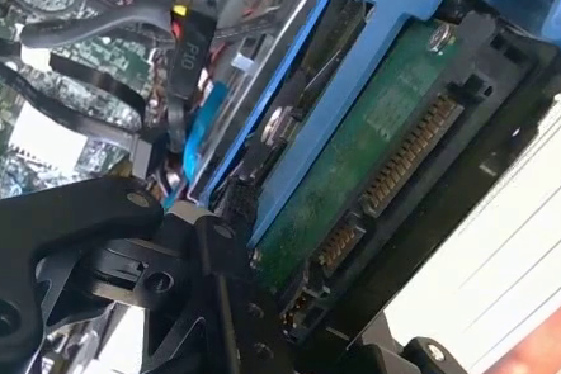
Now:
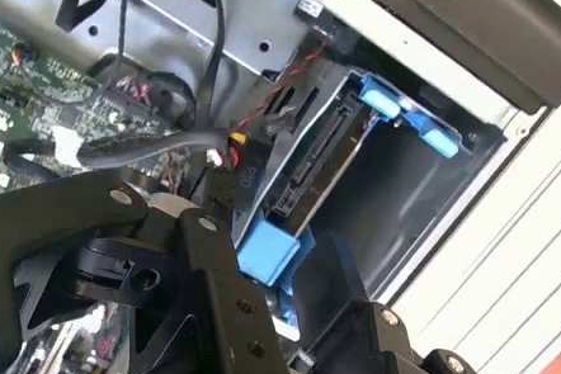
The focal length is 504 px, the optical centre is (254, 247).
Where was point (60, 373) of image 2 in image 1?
hidden
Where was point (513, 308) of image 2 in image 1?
[522, 250]
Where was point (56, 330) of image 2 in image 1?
hidden
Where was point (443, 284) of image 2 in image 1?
hidden
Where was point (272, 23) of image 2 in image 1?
out of view
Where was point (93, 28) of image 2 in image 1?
out of view
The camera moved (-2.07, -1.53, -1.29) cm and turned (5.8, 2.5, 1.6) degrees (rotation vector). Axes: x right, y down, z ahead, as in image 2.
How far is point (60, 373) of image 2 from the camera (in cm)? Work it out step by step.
Match in image 1: hidden, so can't triangulate
Depth: about 40.6 cm
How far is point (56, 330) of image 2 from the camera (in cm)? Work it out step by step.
Match in image 1: hidden, so can't triangulate
Depth: about 38.3 cm
